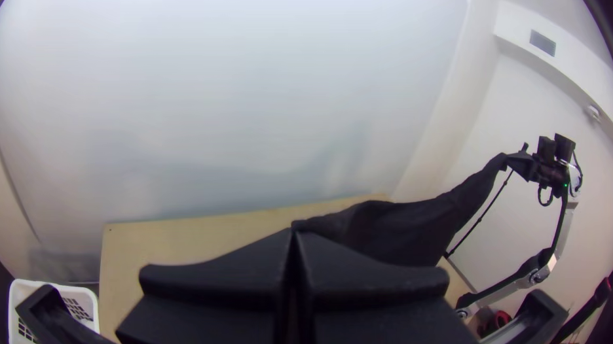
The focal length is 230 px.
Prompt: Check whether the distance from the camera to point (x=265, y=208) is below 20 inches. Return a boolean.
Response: False

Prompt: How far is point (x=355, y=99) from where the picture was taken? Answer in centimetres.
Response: Approximately 76 centimetres.

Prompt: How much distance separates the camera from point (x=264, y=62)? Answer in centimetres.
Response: Depth: 53 centimetres.

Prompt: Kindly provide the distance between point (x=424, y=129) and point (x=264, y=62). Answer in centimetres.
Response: Around 97 centimetres, point to point.

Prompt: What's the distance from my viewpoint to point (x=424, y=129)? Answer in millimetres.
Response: Roughly 1130 millimetres from the viewpoint.

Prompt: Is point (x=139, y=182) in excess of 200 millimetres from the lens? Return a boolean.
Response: True

